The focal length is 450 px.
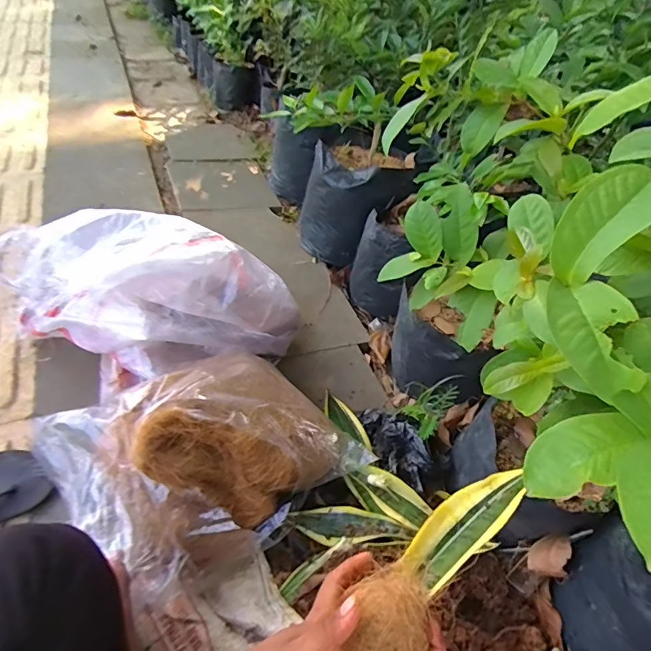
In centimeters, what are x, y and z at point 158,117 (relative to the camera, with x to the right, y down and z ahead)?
(-67.1, -83.7, 181.6)

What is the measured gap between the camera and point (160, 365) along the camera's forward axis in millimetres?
788

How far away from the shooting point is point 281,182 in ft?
4.664

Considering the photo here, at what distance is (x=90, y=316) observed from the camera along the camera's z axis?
2.467ft

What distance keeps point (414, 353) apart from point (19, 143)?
1.477m

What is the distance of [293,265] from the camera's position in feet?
3.779

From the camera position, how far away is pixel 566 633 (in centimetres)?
60.6

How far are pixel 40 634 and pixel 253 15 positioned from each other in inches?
81.08

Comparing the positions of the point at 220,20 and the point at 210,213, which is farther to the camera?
the point at 220,20

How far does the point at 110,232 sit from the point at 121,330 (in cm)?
20.4

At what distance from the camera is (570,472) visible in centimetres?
28.7

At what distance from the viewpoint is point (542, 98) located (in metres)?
0.471

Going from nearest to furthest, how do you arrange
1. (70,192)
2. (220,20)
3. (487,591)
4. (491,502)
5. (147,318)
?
(491,502)
(487,591)
(147,318)
(70,192)
(220,20)

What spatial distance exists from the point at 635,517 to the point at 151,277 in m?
0.706

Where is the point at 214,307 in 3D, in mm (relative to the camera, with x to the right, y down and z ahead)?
(-192, -31, 783)

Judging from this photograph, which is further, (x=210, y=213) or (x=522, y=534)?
(x=210, y=213)

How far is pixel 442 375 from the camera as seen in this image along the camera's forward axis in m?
0.811

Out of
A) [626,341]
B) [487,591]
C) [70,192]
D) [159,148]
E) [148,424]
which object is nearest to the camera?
[626,341]

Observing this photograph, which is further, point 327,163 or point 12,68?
point 12,68

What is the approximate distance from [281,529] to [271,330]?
348 millimetres

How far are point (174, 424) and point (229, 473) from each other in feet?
0.354

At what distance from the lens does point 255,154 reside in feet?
5.429

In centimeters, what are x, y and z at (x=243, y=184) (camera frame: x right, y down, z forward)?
(-26.1, -45.1, 144.7)
